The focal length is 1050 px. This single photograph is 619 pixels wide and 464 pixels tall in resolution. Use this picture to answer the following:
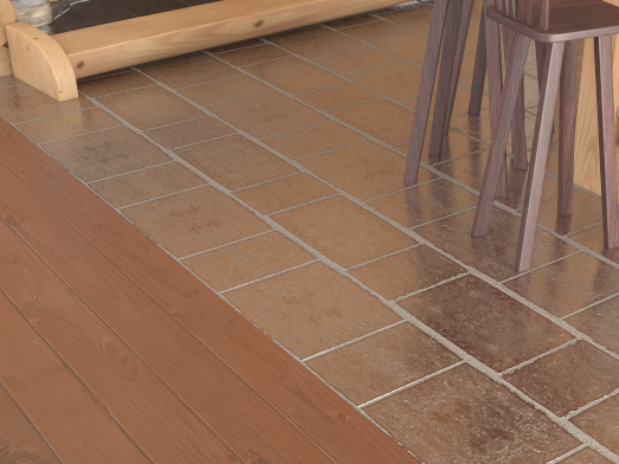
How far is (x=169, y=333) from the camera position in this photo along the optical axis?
3.41 metres

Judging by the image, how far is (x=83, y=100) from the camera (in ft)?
17.6

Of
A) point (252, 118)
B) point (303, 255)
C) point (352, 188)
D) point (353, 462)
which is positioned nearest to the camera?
point (353, 462)

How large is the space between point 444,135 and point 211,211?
4.10ft

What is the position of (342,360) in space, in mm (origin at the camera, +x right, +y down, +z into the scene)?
(102, 397, 3232)

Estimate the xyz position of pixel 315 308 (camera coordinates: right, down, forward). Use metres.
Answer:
(0.02, 0.26, 3.52)

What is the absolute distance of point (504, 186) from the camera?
166 inches

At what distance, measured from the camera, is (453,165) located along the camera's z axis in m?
4.55

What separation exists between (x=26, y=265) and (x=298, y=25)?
9.51ft

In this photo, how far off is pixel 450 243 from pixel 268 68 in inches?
86.6

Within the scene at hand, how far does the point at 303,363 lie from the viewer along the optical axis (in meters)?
3.22

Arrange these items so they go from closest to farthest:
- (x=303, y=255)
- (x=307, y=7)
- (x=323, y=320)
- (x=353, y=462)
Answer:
(x=353, y=462) → (x=323, y=320) → (x=303, y=255) → (x=307, y=7)

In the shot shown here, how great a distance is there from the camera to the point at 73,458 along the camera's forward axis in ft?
9.40

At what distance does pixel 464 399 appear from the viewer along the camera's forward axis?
3.02 m

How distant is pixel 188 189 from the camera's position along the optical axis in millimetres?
4396

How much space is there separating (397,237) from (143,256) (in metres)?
0.93

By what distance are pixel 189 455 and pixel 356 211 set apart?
1.57 meters

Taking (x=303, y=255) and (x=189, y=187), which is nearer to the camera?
(x=303, y=255)

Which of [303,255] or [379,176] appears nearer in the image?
[303,255]

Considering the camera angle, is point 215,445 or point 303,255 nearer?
point 215,445

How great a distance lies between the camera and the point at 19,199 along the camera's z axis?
436 centimetres

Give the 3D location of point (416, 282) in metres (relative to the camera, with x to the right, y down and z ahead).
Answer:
(0.37, 0.17, 3.65)

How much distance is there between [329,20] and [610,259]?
3.27m
